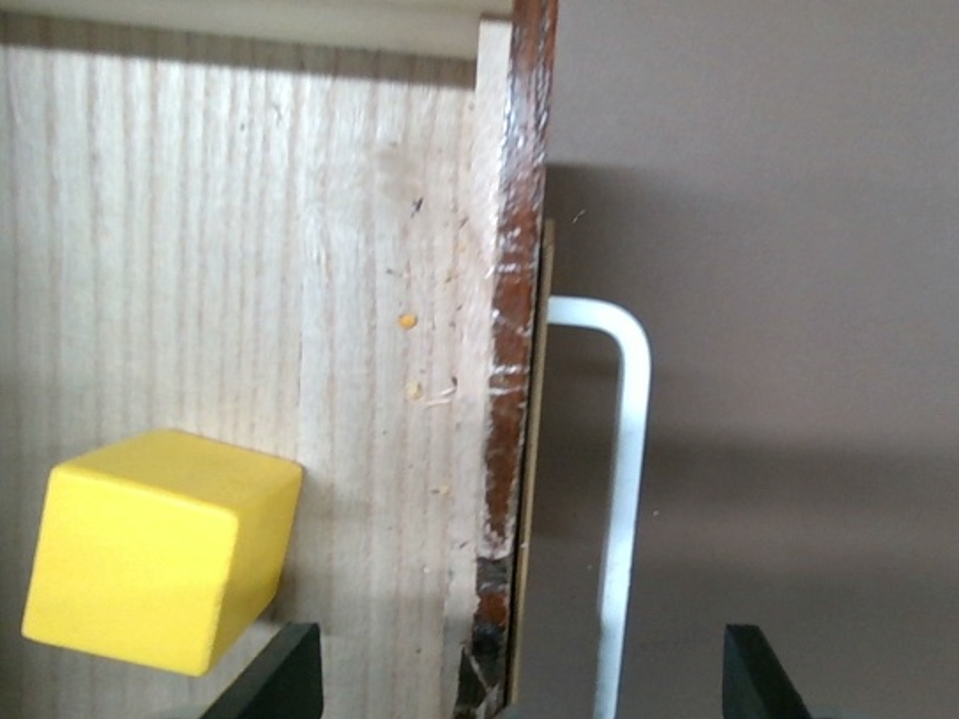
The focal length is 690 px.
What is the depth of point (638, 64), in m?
0.314
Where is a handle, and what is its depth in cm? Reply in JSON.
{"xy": [574, 311], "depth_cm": 21.8}
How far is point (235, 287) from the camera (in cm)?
21.8
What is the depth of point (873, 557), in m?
0.345
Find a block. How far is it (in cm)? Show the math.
Position in the image: (166, 523)
Edge pixels: (41, 521), (279, 574)
Size in the image = sqrt((279 - 41)**2 + (574 - 521)**2) = 244 px
Real size ~ 6.6 cm
Distance from the camera = focal length * real size / size in the image = 690 * 6.6 / 244 = 18.7 cm
